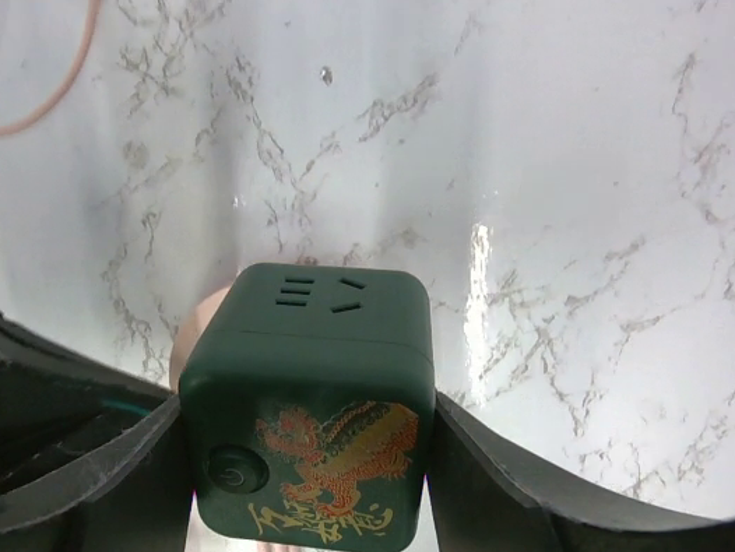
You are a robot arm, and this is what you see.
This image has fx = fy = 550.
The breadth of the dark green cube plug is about 5.4 cm.
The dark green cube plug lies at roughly 11.4 cm from the camera.
